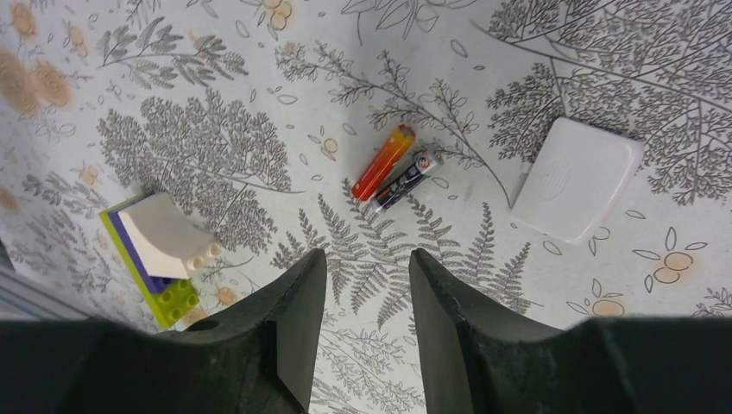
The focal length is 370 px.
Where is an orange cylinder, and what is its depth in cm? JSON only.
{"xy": [397, 144], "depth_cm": 16.8}
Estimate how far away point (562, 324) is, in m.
0.189
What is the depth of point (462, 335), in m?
0.066
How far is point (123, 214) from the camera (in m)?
0.231
